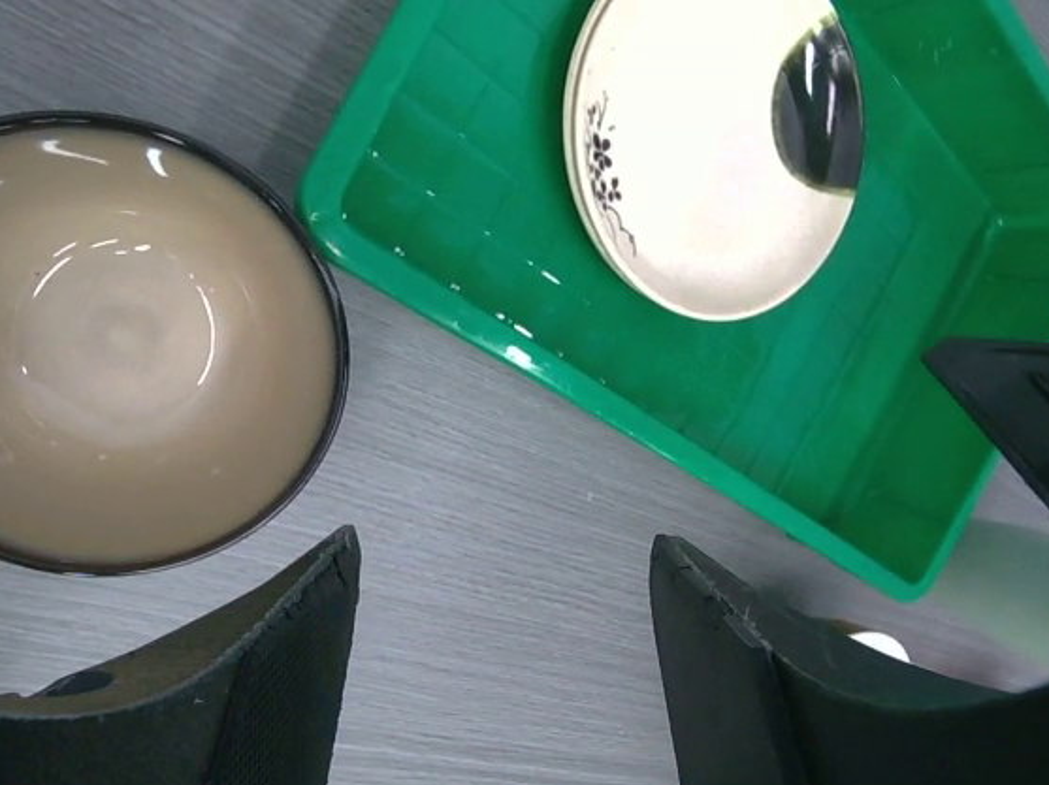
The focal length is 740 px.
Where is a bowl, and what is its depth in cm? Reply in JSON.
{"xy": [136, 330], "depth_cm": 25.3}
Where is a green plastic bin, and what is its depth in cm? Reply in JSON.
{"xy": [805, 409], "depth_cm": 40.4}
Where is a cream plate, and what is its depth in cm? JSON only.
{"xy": [712, 112], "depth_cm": 31.9}
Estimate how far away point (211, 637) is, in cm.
9.1
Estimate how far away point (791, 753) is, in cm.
7.6
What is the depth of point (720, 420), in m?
0.379
